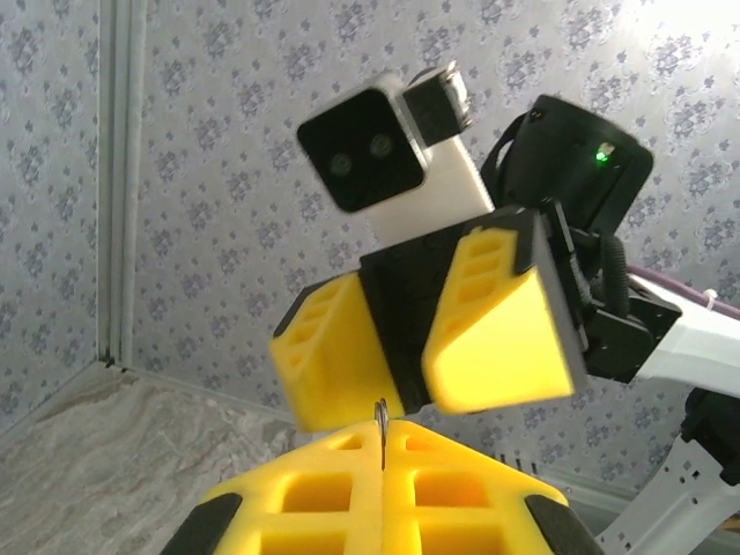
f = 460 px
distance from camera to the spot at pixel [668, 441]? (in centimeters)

78.7cm

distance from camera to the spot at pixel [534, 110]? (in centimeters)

23.1cm

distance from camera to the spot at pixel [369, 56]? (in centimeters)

60.7cm

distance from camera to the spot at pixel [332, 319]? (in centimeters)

14.5cm

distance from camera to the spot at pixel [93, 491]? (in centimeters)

57.7cm

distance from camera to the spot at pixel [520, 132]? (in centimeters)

23.6cm

